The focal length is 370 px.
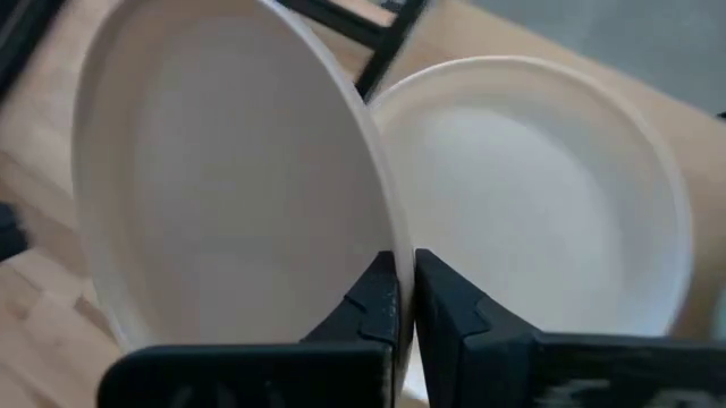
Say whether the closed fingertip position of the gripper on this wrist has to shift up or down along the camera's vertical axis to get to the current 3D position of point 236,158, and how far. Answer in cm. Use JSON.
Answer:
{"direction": "up", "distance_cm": 3.7}

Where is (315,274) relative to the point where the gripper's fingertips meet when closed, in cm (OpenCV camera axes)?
(-3.0, 0.7, 2.4)

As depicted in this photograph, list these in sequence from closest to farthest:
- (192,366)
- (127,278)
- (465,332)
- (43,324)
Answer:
(192,366) → (465,332) → (127,278) → (43,324)

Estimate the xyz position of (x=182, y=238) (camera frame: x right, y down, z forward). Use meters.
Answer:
(-0.087, 0.015, 0.168)

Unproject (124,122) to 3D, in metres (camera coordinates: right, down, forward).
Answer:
(-0.114, -0.038, 0.168)

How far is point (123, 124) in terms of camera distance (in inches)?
6.62

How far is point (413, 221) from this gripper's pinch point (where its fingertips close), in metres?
0.107

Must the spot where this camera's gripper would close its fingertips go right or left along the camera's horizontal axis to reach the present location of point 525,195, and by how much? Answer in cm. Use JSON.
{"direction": "right", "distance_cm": 7.7}

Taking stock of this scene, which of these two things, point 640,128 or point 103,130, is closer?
point 103,130

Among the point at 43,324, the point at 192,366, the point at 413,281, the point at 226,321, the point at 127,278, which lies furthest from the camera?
the point at 43,324

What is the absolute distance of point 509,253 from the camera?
20.6 centimetres

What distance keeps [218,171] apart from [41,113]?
1.453ft

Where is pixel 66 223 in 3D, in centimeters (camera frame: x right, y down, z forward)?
(-34.6, 2.1, 41.3)

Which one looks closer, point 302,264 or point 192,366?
point 192,366

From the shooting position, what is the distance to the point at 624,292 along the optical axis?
0.196 m

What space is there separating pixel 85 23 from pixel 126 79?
0.402m

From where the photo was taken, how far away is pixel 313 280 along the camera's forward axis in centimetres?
13.4

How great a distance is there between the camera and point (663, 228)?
7.74 inches

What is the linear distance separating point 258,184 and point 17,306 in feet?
1.512

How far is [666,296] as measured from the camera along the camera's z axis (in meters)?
0.188

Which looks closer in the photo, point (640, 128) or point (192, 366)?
point (192, 366)

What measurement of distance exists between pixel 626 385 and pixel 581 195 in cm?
19.3

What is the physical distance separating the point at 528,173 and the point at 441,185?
0.049 m

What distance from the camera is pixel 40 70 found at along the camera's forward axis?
439 millimetres

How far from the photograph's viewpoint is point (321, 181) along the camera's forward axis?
0.407 feet

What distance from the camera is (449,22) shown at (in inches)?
8.72
